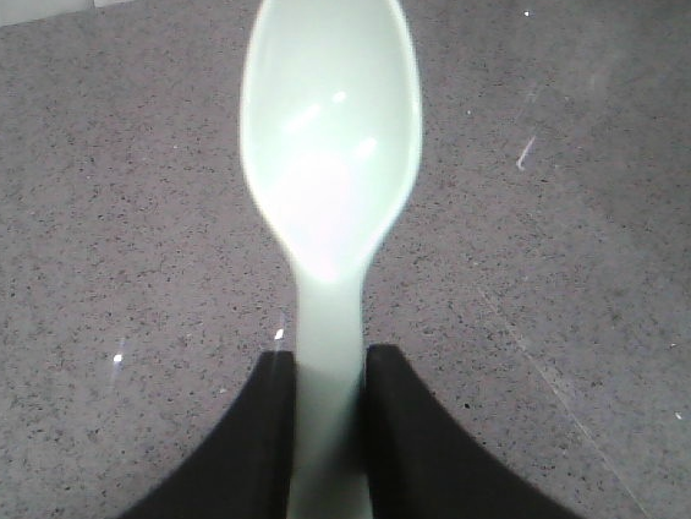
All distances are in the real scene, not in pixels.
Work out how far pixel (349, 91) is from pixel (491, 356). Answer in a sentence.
In the real scene, pixel (349, 91) and pixel (491, 356) are separated by 33.2 centimeters, point to point.
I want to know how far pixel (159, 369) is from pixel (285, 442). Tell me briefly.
The estimated distance from pixel (285, 442) to pixel (159, 369) is 32.6 centimeters.
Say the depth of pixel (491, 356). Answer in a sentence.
From the viewpoint of this photo, pixel (491, 356) is 43.5 centimeters away.
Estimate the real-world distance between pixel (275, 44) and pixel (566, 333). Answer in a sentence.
The real-world distance between pixel (275, 44) and pixel (566, 333) is approximately 37.7 centimeters.
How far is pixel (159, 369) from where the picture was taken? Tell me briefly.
Pixel (159, 369) sits 39.4 centimeters from the camera.
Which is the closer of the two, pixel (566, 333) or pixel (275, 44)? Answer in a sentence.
Of pixel (566, 333) and pixel (275, 44), nearest the camera position is pixel (275, 44).
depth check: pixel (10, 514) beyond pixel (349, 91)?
Yes
